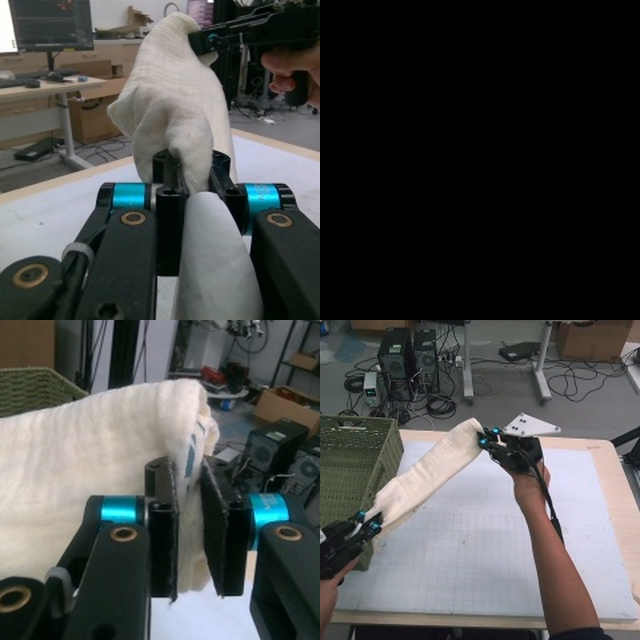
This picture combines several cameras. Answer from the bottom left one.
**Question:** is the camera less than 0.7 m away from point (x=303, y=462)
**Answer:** No

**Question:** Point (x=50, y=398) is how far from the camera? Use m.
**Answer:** The camera is separated from point (x=50, y=398) by 0.56 m.

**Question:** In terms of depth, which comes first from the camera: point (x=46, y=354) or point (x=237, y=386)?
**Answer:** Measured from the camera, the closer of point (x=46, y=354) and point (x=237, y=386) is point (x=46, y=354).

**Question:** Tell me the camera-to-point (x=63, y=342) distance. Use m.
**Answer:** The range from the camera to point (x=63, y=342) is 2.18 m.

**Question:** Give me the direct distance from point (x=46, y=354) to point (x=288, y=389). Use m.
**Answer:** Going straight from point (x=46, y=354) to point (x=288, y=389) covers 1.98 m.

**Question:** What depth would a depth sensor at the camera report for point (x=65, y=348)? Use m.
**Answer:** The estimated depth of point (x=65, y=348) from the camera is 2.19 m.

